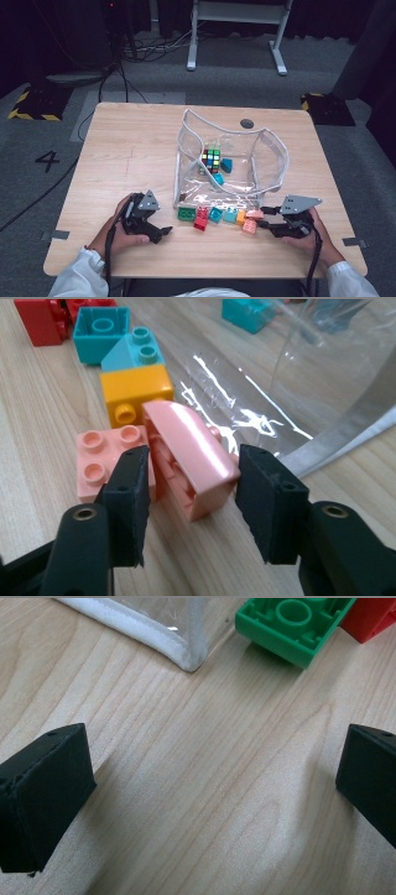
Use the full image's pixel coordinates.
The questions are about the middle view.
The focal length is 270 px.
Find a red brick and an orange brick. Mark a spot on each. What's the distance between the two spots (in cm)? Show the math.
Red brick: at (42, 318), depth ≈ 16.7 cm
Orange brick: at (135, 392), depth ≈ 12.1 cm
Difference in the image plane ≈ 8.6 cm
Depth difference = 16.7 - 12.1 = 4.6 cm
Straight-line distance = √(difference in the image plane² + depth difference²) = √(8.6² + 4.6²) = 9.8 cm
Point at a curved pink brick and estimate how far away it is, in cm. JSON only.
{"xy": [191, 461], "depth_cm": 8.8}
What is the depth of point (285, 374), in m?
0.177
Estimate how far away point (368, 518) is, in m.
0.126
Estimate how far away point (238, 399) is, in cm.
16.4
